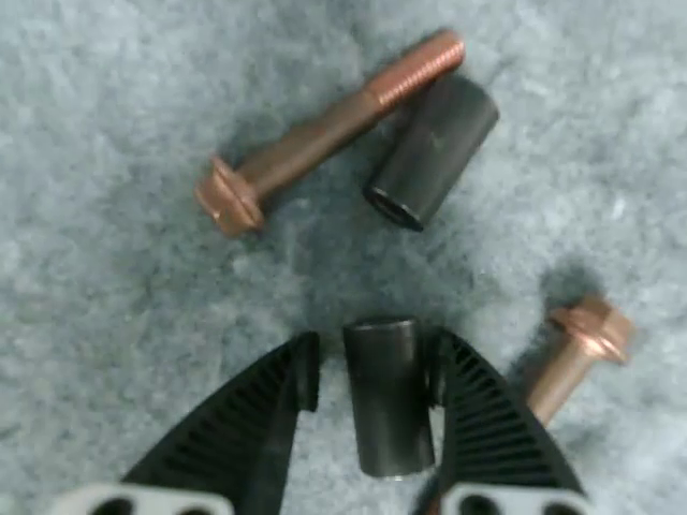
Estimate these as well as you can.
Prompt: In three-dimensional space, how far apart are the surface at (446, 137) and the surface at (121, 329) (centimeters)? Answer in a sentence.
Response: The direct distance between the surface at (446, 137) and the surface at (121, 329) works out to 8.7 centimeters.

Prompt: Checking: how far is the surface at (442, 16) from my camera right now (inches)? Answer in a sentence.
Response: From the viewpoint of this photo, the surface at (442, 16) is 4.8 inches away.

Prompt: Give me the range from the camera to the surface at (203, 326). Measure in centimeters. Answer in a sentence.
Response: The surface at (203, 326) lies at roughly 11.4 centimeters from the camera.

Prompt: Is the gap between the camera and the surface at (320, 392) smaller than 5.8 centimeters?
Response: No

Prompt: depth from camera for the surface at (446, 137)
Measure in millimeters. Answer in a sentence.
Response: The distance from the camera to the surface at (446, 137) is 108 millimeters.

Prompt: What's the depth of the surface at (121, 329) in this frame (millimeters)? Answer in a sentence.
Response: The distance between the lens and the surface at (121, 329) is 113 millimeters.

